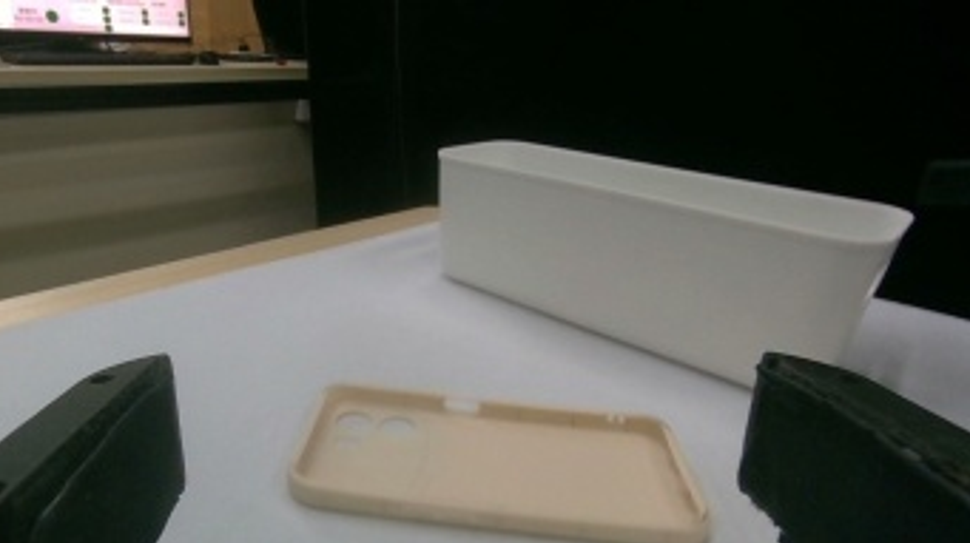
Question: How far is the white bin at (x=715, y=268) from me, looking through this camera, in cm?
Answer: Close to 32.8 centimeters.

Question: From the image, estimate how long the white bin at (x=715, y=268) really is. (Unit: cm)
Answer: My estimate is 25.6 centimeters.

